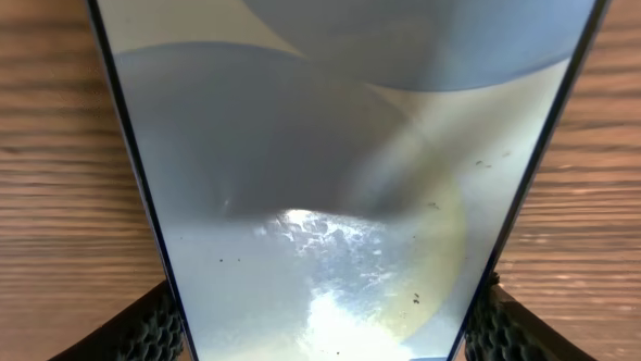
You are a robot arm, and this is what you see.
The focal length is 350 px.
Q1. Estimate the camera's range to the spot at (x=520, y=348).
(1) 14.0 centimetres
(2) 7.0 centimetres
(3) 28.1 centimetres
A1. 2

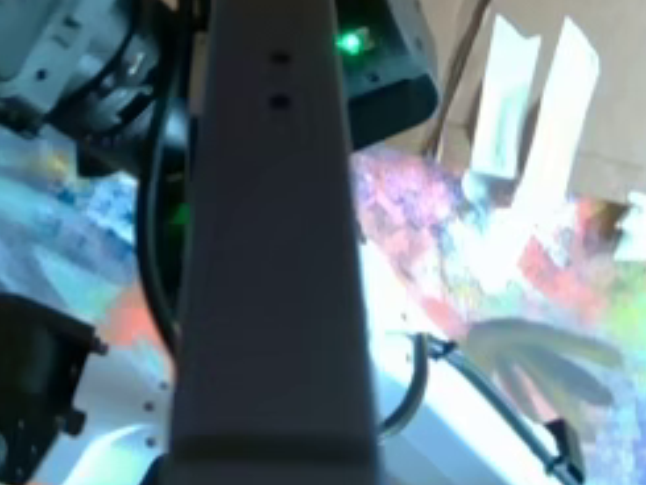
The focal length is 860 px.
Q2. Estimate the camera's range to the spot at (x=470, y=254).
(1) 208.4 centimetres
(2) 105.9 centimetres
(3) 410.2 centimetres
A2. 2

